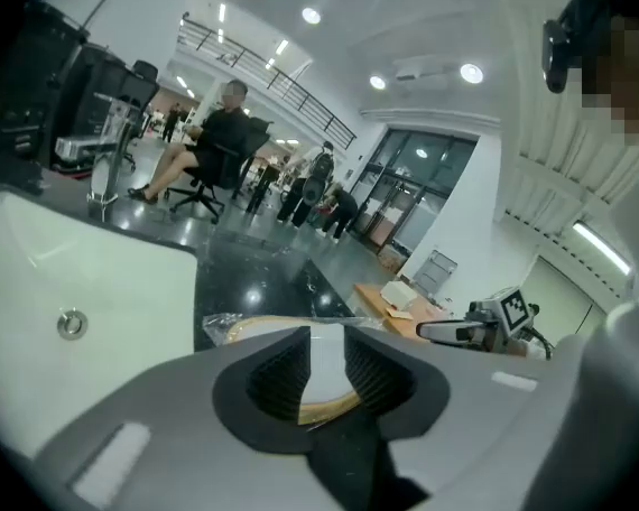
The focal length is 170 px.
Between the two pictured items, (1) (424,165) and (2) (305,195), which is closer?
(2) (305,195)

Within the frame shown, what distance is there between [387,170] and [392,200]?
1.22 meters

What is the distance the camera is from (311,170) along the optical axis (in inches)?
86.01

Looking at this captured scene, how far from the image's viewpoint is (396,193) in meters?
4.85

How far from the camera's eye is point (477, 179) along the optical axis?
284.9 centimetres

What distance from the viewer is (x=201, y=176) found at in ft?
4.03

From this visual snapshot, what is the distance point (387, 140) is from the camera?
538.3cm

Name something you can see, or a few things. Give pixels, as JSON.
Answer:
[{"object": "bag", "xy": [224, 323]}]

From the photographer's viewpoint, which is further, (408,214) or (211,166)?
(408,214)

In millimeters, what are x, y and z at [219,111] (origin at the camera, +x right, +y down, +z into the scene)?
(-911, -1257, 1085)

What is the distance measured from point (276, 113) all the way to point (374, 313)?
636.9 centimetres

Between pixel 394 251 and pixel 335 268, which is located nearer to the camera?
pixel 335 268

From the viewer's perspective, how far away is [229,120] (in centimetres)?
108.7

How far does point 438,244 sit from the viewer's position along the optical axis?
11.209 feet

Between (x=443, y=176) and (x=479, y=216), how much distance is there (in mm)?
1710

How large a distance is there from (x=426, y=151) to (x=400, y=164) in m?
0.94

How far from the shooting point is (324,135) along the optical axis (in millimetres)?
5453

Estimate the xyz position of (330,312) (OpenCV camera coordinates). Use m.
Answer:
(0.020, 0.111, 0.323)
